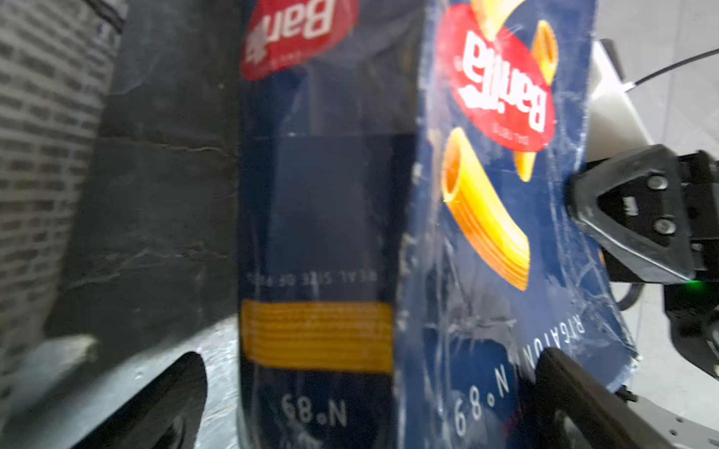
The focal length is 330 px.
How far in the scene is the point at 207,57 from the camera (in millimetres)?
101

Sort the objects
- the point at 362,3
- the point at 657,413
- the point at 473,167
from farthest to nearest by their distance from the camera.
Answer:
the point at 657,413, the point at 473,167, the point at 362,3

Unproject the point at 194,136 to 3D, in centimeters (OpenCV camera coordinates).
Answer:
(-5.1, -2.6, 10.4)

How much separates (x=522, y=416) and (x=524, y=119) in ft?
0.267

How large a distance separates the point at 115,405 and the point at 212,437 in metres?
0.040

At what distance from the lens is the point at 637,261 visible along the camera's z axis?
0.158 meters

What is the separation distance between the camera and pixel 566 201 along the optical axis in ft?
0.449

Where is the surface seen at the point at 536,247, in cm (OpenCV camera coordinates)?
(5.9, 0.7, 11.1)

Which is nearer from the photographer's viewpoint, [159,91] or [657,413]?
[159,91]

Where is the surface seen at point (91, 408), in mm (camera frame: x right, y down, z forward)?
(-72, 46, 99)

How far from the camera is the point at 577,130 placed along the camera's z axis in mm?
139

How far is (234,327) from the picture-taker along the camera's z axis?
12.9cm

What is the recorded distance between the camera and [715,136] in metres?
0.559

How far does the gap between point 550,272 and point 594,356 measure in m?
0.036

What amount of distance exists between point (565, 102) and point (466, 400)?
0.112m

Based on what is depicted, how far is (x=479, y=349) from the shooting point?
0.276 ft

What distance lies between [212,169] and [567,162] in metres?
0.138

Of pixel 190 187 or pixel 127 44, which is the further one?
pixel 190 187

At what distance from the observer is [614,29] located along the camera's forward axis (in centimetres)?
63.6

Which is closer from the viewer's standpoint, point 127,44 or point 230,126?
point 127,44

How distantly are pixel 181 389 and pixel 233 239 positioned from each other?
46 mm

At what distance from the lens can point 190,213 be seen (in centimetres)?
10.8

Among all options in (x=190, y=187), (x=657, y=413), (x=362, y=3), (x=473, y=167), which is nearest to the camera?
(x=362, y=3)
